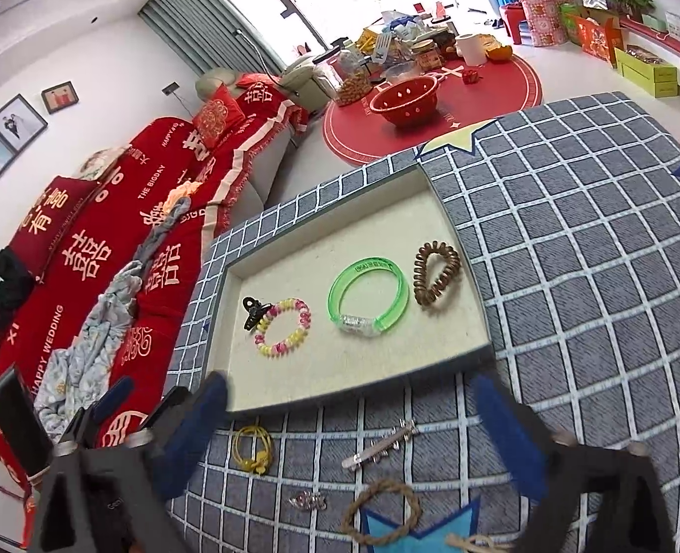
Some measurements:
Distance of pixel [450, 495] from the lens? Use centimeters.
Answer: 14.9
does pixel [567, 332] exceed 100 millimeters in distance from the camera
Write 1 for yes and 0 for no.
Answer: 1
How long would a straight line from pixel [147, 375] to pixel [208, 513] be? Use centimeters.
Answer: 69.2
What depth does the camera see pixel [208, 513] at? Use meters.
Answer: 0.233
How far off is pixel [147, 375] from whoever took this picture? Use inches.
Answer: 30.0
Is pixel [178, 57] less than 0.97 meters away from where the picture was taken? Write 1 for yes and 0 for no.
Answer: 0
